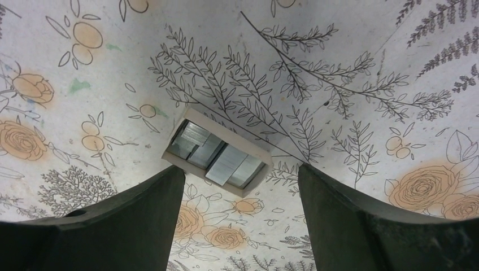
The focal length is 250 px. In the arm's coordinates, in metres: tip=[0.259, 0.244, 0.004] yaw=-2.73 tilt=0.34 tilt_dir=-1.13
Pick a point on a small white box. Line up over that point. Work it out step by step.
Small white box: pixel (192, 115)
Where the gripper would land: (240, 168)
Error right in the image ≈ -0.025 m
Error up in the image ≈ 0.037 m
Image right, in the arm's axes = (cos(yaw), sin(yaw)) = (cos(-2.73), sin(-2.73)) = (-0.916, -0.400)
Image up, in the arm's axes = (-sin(yaw), cos(yaw)) = (0.400, -0.916)
Move = error right × image right + error up × image up = -0.025 × (-0.916, -0.400) + 0.037 × (0.400, -0.916) = (0.038, -0.024) m
Goal = tip + move = (0.259, 0.244) + (0.038, -0.024) = (0.297, 0.220) m
Length of the move = √(0.038² + (-0.024)²) = 0.045 m
Lined up before moving (within 0.02 m)? 0.045 ≥ 0.02, so no
